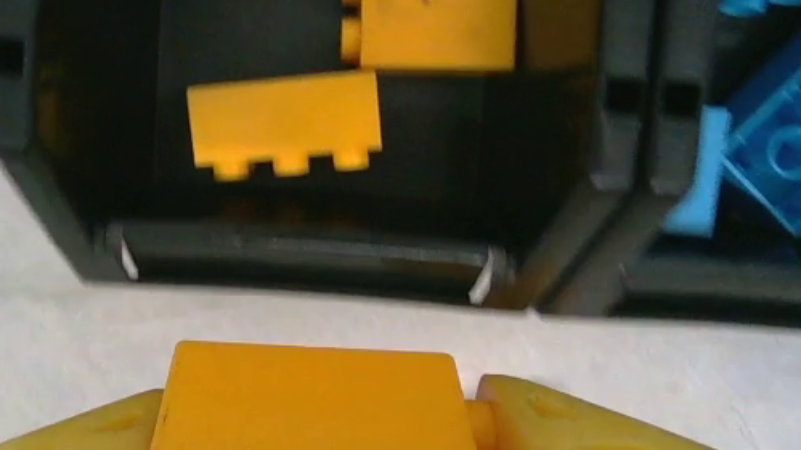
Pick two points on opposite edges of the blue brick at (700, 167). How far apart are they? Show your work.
Actual size ≈ 3.2 cm
Edge pixels: (687, 235), (712, 108)
Size in pixels = √((712 - 687)² + (235 - 108)²) = 129 px
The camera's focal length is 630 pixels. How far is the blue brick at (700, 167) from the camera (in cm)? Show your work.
Depth = focal length · actual size / size in pixels = 630 · 3.2 / 129 = 15.6 cm
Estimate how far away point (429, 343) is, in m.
0.200
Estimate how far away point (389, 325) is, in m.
0.199
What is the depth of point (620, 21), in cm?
11.3
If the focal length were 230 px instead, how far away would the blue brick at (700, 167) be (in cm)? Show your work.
Depth = focal length · actual size / size in pixels = 230 · 3.2 / 129 = 5.7 cm
